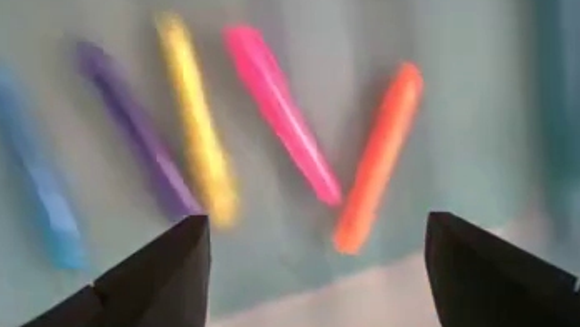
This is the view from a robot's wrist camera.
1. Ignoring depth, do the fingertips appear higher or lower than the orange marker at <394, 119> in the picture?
In the picture, the fingertips appear lower than the orange marker at <394, 119>.
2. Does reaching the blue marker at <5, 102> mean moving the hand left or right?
I'm going with left.
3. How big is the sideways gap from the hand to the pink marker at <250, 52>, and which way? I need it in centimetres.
Approximately 2.1 centimetres left.
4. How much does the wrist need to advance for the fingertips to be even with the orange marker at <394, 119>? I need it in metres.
Looks like 0.135 metres.
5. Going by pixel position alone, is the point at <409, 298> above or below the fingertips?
The point at <409, 298> appears below the fingertips in the 2D image.
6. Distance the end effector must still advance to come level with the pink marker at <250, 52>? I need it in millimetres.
About 128 millimetres.
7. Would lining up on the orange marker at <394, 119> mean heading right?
Yes.
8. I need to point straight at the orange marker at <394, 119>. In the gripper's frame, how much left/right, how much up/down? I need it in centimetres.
Go 4.2 centimetres right and 2.1 centimetres down.
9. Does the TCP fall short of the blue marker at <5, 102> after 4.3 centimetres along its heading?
Yes.
